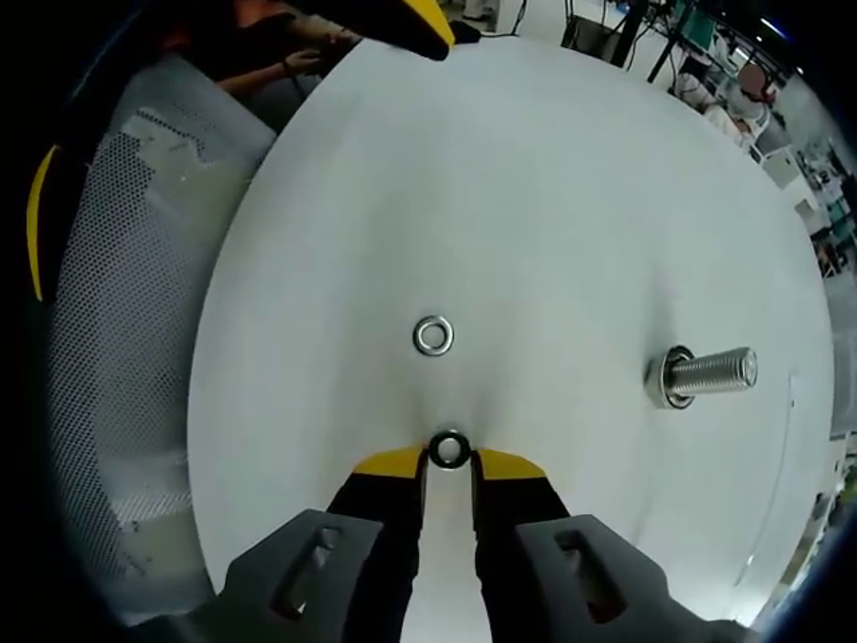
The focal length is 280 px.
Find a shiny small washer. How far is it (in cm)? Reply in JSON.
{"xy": [430, 322], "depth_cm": 13.4}
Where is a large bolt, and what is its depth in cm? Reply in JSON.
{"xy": [679, 375], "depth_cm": 10.3}
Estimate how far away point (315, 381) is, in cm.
12.9
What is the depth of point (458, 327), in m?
0.134
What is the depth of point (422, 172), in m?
0.156
